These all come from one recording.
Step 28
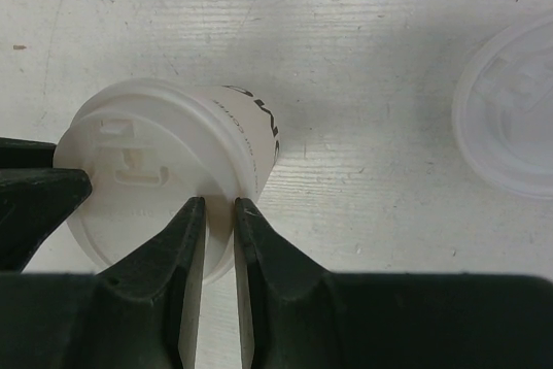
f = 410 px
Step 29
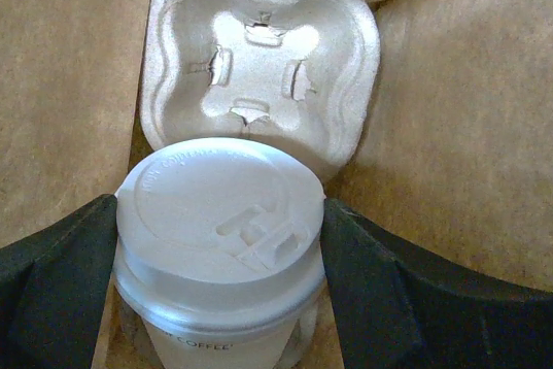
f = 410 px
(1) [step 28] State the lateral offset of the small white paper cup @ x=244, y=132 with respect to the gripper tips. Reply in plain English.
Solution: 1 centimeter right, more or less.
